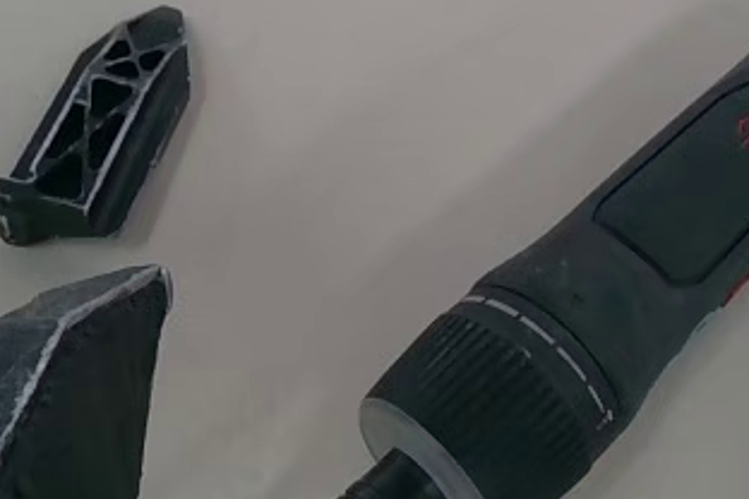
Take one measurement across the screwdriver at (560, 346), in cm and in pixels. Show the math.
Physical size ≈ 3.8 cm
Opposite edges: (484, 276), (633, 415)
Size in pixels = √((633 - 484)² + (415 - 276)²) = 204 px
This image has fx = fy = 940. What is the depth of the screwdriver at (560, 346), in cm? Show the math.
Distance = focal length × physical size / size in pixels = 940 × 3.8 / 204 = 17.5 cm
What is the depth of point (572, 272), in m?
0.182
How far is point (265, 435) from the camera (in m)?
0.196
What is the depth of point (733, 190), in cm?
19.9
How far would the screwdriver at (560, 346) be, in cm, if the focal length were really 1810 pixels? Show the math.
Distance = focal length × physical size / size in pixels = 1810 × 3.8 / 204 = 33.7 cm
